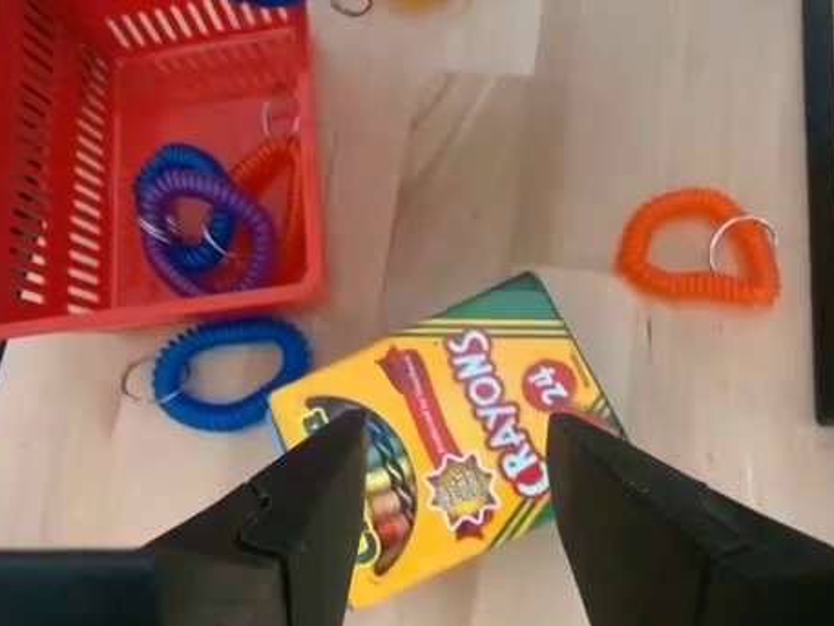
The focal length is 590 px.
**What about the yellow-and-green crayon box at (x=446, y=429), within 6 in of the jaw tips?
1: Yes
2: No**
1

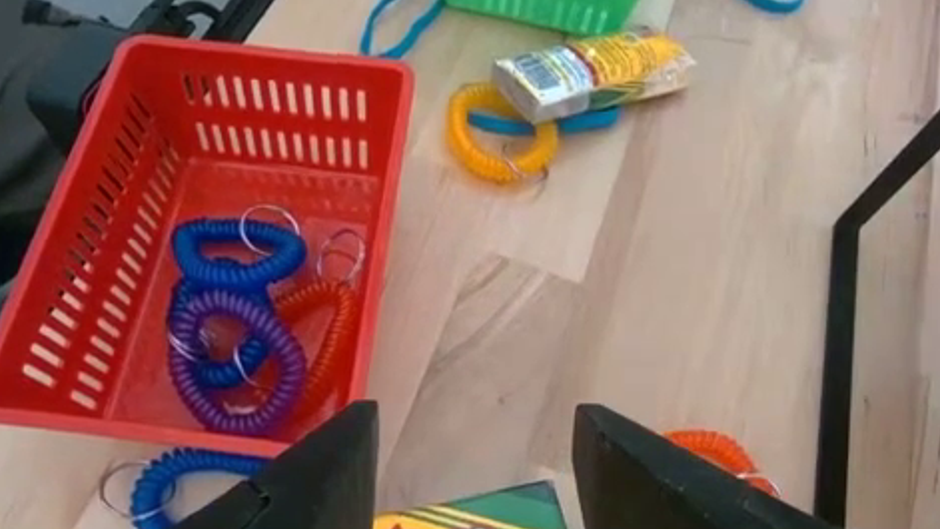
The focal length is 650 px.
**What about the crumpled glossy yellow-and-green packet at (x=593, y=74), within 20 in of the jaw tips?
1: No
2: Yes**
2

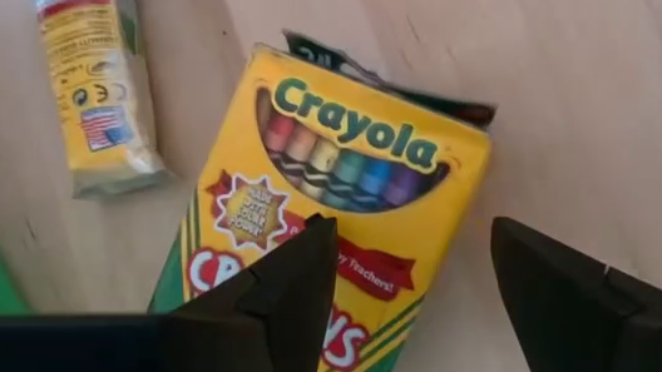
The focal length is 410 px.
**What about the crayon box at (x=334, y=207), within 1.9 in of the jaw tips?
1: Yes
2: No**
1

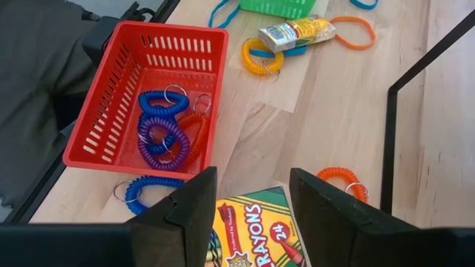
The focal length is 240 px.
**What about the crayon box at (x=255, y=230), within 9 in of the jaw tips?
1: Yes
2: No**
1

